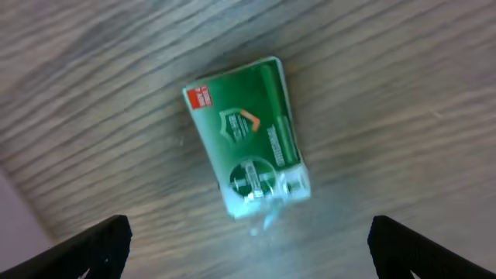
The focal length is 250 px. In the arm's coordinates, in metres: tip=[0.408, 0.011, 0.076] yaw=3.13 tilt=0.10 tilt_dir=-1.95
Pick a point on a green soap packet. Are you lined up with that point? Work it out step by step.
Green soap packet: pixel (236, 99)
Going straight down, the gripper lands at: (242, 164)
Error right in the image ~ -0.003 m
Error up in the image ~ 0.039 m
Image right, in the arm's axes = (cos(yaw), sin(yaw)) = (cos(3.13), sin(3.13)) = (-1.000, 0.012)
Image up, in the arm's axes = (-sin(yaw), cos(yaw)) = (-0.012, -1.000)
Move = error right * image right + error up * image up = -0.003 * (-1.000, 0.012) + 0.039 * (-0.012, -1.000) = (0.003, -0.039) m
New position = tip + move = (0.408, 0.011) + (0.003, -0.039) = (0.411, -0.028) m
Distance to move = sqrt(0.003**2 + (-0.039)**2) = 0.039 m
Lined up (within 0.02 m)? 0.039 >= 0.02, so no
